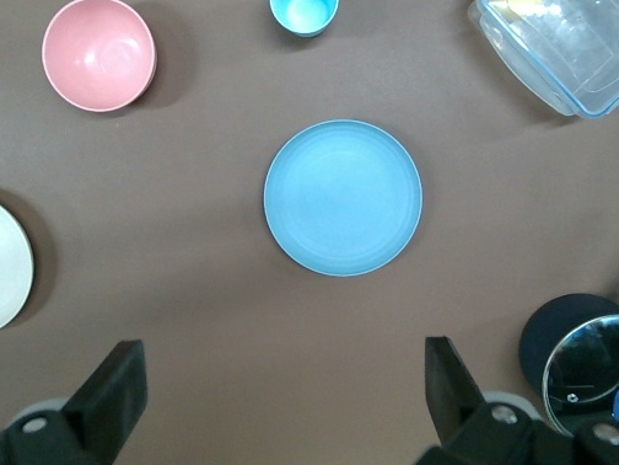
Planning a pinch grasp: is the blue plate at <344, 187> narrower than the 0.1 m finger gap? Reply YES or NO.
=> NO.
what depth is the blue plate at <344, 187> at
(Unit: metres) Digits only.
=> 0.613
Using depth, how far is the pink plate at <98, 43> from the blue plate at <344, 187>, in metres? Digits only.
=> 0.352
